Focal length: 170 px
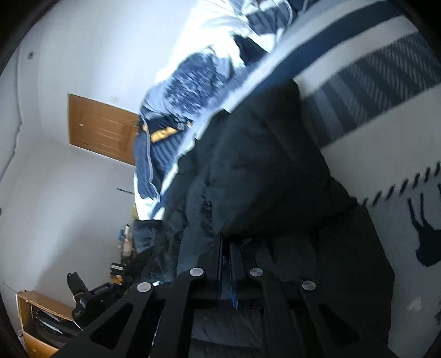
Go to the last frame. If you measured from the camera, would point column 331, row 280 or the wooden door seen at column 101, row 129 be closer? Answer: point column 331, row 280
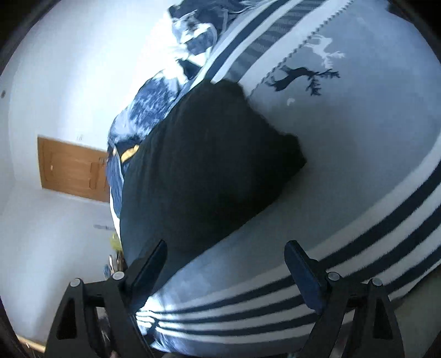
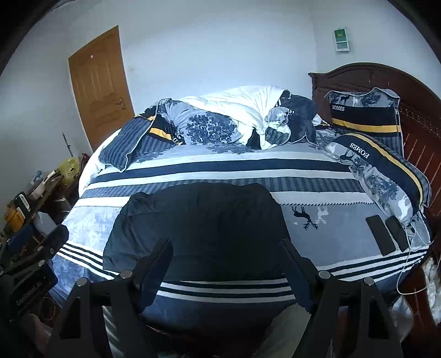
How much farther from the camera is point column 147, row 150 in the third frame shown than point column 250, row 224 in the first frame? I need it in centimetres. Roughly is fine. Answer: 92
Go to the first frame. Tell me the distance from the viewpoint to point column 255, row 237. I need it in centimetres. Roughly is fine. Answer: 12
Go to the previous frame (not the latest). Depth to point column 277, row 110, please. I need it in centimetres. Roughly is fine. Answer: 19
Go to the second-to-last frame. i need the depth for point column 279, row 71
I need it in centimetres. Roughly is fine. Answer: 19
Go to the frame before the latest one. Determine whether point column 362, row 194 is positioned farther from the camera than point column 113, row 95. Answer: no
